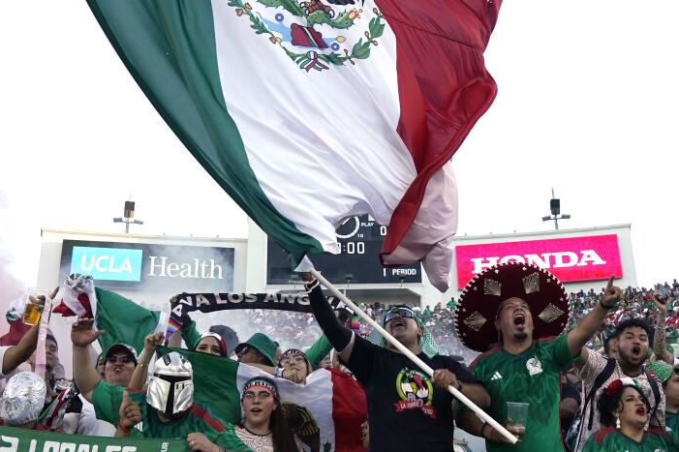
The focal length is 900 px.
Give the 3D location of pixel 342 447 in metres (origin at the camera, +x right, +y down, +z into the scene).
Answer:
(0.02, 1.71, 7.09)

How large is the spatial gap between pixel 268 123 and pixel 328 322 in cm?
145

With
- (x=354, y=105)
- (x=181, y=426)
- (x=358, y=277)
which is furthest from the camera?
(x=358, y=277)

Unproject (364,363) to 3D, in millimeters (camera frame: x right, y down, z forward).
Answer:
(166, 914, 6104)

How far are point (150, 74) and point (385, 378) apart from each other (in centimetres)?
256

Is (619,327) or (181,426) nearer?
(181,426)

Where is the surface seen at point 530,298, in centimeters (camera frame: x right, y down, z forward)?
(134, 51, 646)

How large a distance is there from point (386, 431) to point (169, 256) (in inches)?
1753

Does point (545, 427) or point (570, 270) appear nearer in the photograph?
point (545, 427)

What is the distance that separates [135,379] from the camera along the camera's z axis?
5.86 metres

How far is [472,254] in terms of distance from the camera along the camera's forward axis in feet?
163

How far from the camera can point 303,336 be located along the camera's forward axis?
52.8 ft

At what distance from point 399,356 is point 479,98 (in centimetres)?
214

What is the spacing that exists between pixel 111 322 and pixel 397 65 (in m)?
3.41

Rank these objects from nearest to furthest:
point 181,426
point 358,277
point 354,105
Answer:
point 181,426 → point 354,105 → point 358,277

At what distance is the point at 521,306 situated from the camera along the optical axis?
626cm

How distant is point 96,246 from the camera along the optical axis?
1927 inches

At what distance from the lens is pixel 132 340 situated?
317 inches

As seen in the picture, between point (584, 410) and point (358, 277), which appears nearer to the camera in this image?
point (584, 410)

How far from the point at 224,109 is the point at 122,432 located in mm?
2192

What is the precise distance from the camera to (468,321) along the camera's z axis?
668 centimetres

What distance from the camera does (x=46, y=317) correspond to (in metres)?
6.12

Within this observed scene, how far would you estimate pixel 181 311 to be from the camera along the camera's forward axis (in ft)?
25.0
